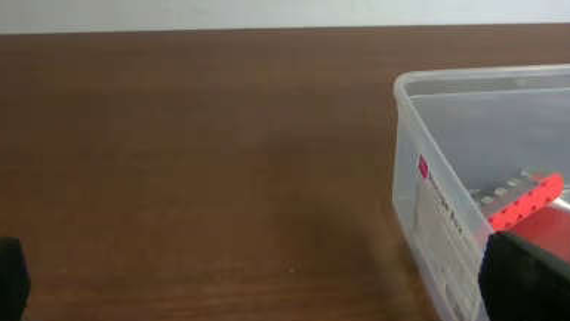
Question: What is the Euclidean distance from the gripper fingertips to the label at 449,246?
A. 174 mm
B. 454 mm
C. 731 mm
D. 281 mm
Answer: A

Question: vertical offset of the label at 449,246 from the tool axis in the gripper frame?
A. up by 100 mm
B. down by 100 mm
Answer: B

